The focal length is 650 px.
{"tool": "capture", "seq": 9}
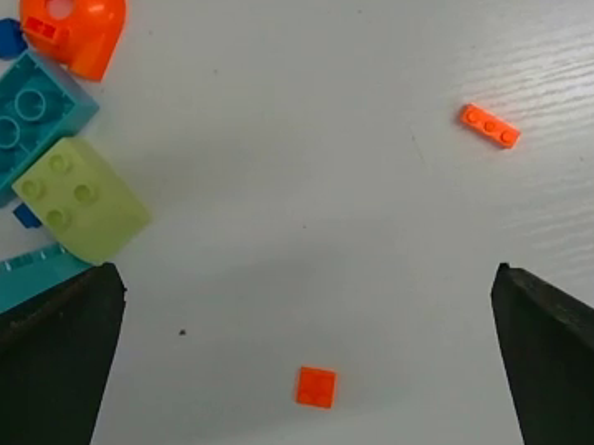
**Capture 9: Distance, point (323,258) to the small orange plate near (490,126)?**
3.5 inches or so.

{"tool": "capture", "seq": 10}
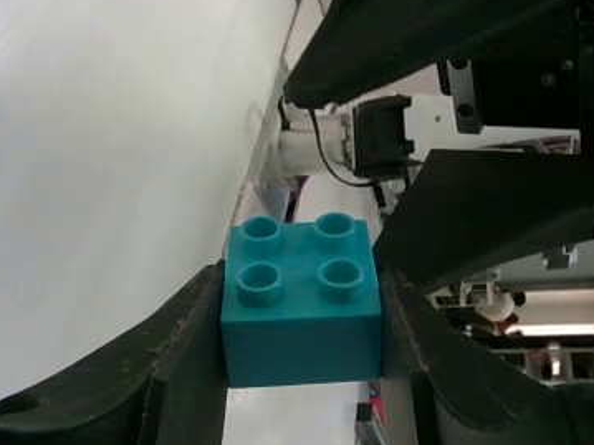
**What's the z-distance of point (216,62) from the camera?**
That's 23.1 inches.

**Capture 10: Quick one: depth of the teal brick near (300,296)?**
Maybe 5.0 inches.

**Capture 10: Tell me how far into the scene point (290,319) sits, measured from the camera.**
I'd say 4.9 inches.

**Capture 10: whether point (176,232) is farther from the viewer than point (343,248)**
yes

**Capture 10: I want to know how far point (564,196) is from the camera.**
7.6 inches, roughly.

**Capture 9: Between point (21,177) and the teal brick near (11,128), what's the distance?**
Somewhere around 0.8 inches.

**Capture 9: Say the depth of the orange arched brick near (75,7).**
It's roughly 10.6 inches from the lens.

